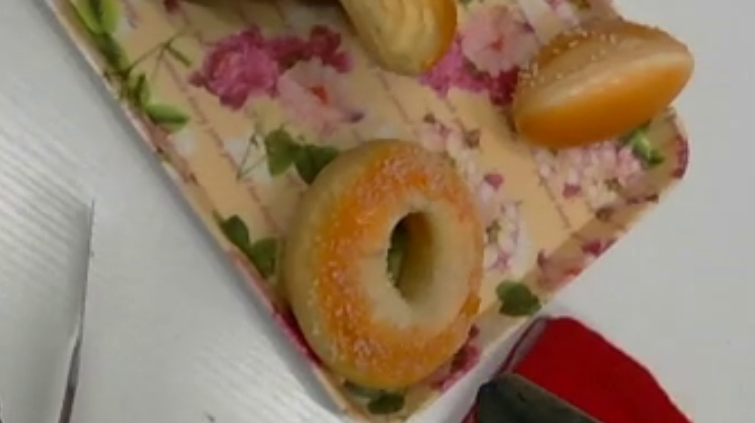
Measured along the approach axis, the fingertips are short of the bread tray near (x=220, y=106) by 20.0 cm.
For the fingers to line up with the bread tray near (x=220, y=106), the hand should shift 1.4 cm to the left.
